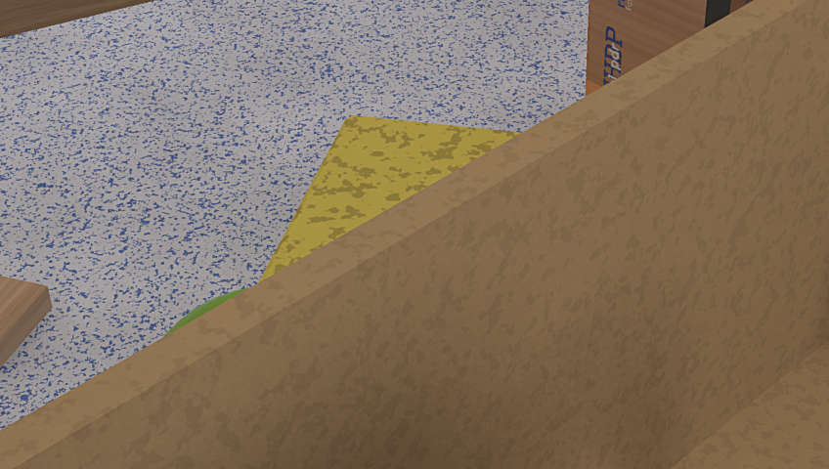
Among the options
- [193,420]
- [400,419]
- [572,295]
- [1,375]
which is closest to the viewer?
[193,420]

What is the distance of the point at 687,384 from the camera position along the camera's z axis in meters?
0.361

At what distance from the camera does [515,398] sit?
30.7 centimetres

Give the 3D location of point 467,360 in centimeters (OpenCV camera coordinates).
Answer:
(1.0, 2.4, 28.9)

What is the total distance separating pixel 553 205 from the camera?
28.7 cm

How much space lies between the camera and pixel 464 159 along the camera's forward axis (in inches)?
16.87

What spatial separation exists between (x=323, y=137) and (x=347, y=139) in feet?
0.232

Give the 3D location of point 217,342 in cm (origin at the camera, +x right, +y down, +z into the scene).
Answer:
(-3.1, 1.7, 23.8)

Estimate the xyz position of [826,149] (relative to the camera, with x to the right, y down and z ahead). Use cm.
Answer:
(9.9, -2.0, 36.1)

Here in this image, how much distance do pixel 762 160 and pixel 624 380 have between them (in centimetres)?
5.9

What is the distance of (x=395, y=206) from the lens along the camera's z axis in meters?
0.266

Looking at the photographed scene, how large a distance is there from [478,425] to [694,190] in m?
0.071

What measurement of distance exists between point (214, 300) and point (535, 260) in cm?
8.5

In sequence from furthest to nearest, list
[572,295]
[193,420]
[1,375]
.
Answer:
[1,375] → [572,295] → [193,420]

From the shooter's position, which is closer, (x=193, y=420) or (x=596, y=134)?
(x=193, y=420)

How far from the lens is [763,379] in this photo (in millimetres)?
392

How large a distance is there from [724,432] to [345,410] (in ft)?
0.489

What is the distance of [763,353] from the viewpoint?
38.5 cm

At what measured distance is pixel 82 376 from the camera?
0.414 meters

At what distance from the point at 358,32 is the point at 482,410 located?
0.958ft

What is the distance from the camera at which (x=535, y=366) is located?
1.009ft
